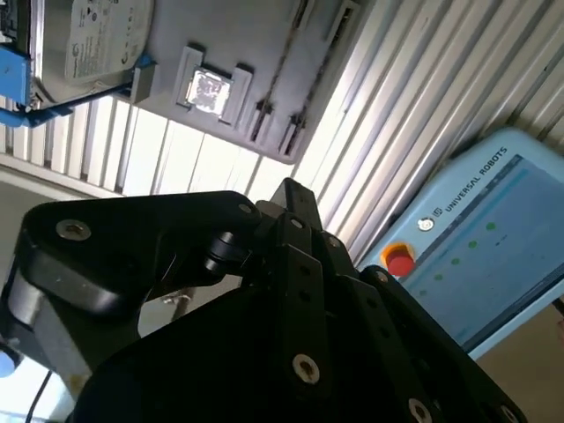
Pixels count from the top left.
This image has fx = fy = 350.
[request] Estimate how far from the lens the surface at column 471, row 286 is. No need to be exact. Don't use digits.
[reply] four hundred fifteen millimetres
[request] Are the camera and the surface at column 90, row 65 separated by more than 600 millimetres? True or false?
[reply] false
[request] Give the depth of the surface at column 459, row 18 relative to the camera. No need to be exact. Don't use digits.
[reply] three hundred four millimetres
[request] Depth comparison between the surface at column 324, row 386 and the surface at column 489, row 43: which is farther?
[reply] the surface at column 489, row 43
[request] In this picture, how far from the camera is the surface at column 548, row 42? No need to be exact. Don't use digits.
[reply] three hundred twelve millimetres
[request] Give me the depth of the surface at column 225, row 115. No need to be exact. Don't use digits.
[reply] three hundred thirty-seven millimetres
[request] Distance of the surface at column 548, row 42 relative to the surface at column 324, row 386? No need to be exact. Don't use digits.
[reply] three hundred eighty-nine millimetres
